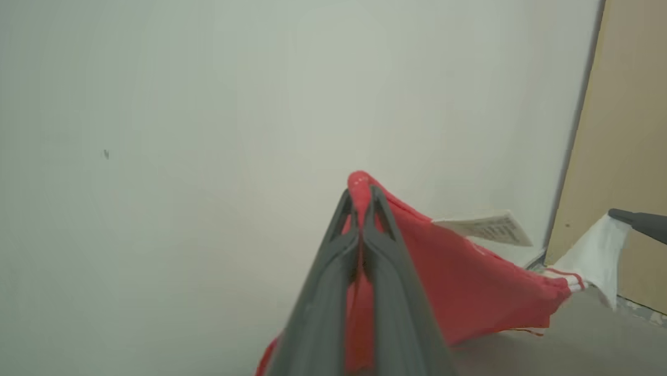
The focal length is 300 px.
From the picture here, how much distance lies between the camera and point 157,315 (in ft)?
1.279

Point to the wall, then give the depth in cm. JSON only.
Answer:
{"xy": [207, 76], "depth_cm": 37.3}

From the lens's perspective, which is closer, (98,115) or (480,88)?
(98,115)

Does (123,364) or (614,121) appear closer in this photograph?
(123,364)

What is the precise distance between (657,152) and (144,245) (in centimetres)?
132.0

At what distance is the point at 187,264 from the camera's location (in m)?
0.402

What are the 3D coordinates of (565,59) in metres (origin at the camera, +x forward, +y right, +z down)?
(0.944, 0.799, -0.444)

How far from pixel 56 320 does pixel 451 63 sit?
0.744 meters

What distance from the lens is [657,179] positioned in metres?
0.817

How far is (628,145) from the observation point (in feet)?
2.831

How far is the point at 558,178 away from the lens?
1.073m

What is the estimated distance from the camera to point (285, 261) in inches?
19.41

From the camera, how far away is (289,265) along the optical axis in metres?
0.499

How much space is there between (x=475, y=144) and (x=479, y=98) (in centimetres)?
11.2

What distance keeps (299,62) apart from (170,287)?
35.0 centimetres

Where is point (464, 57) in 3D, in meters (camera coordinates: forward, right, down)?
(0.635, 0.290, -0.289)

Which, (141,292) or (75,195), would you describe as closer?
(75,195)

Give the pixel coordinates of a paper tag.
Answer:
[485, 227]

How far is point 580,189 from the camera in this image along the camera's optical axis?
99.2 centimetres
